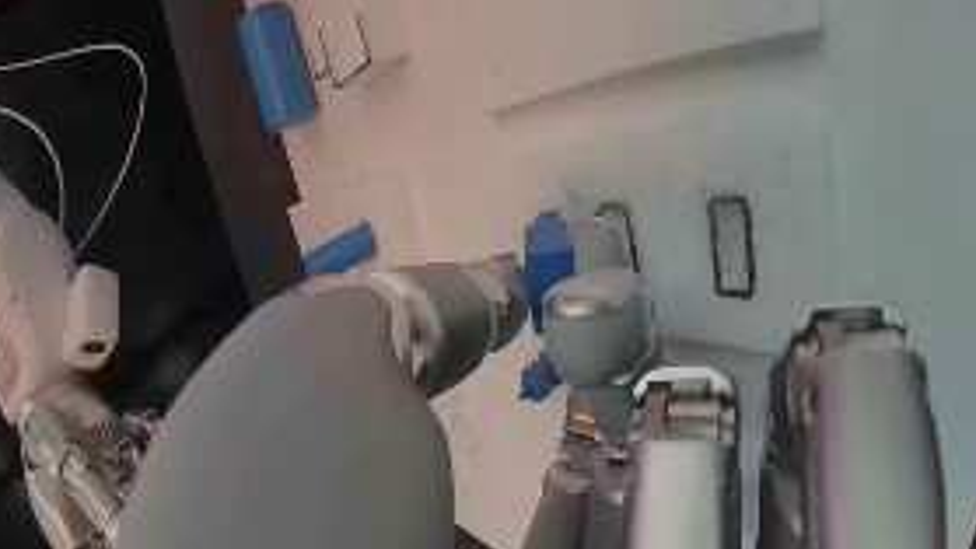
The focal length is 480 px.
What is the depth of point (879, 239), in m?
0.09
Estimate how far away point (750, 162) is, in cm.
10.6
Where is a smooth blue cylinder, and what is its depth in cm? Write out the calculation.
Pixel: (271, 40)
Opposite edges: (259, 9), (294, 123)
Apparent size = √((294 - 259)² + (123 - 9)²) = 119 px
Real size ≈ 5.7 cm
Distance from the camera = focal length × real size / apparent size = 480 × 5.7 / 119 = 23.0 cm
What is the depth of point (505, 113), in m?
0.16
